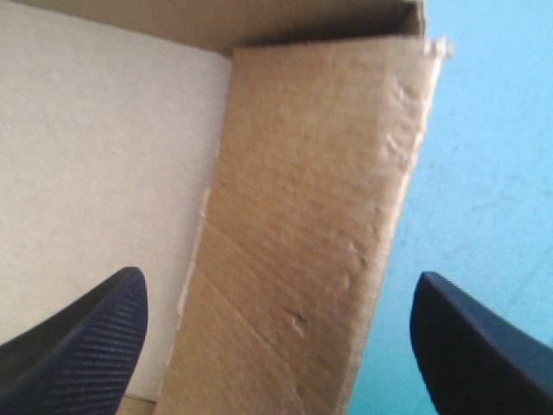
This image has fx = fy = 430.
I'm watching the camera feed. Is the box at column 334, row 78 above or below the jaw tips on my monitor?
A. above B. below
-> A
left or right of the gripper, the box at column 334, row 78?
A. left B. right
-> B
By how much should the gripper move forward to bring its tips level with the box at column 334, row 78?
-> 2.4cm
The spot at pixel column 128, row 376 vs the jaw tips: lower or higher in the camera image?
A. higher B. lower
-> B
